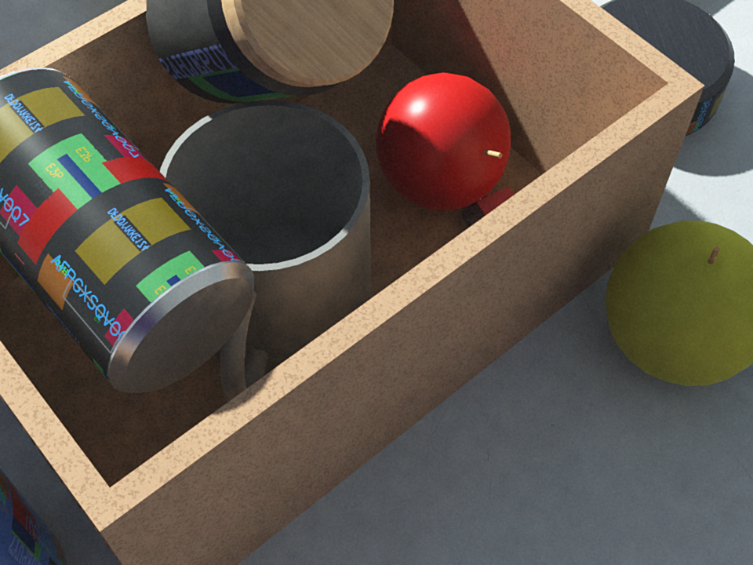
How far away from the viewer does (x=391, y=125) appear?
20.33 inches

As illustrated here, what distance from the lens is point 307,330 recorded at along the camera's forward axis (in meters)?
0.473

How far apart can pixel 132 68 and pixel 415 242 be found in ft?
0.539

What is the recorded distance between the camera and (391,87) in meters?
0.603

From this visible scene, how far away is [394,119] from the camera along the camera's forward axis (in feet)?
1.693

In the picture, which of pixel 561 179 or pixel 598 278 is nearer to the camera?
pixel 561 179

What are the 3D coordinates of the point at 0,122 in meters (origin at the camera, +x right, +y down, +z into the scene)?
(-0.139, -0.059, 0.391)

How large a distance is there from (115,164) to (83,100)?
1.58 inches

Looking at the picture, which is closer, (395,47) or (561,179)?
(561,179)

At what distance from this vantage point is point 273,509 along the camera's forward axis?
44.6cm

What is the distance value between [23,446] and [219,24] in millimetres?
221

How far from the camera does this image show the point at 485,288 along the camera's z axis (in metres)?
0.436

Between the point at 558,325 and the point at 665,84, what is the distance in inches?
5.24

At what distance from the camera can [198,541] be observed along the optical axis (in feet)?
1.354

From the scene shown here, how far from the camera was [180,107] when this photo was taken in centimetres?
53.2

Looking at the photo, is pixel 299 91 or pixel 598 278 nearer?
pixel 299 91

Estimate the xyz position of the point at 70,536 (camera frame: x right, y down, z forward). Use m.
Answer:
(-0.136, 0.112, 0.469)
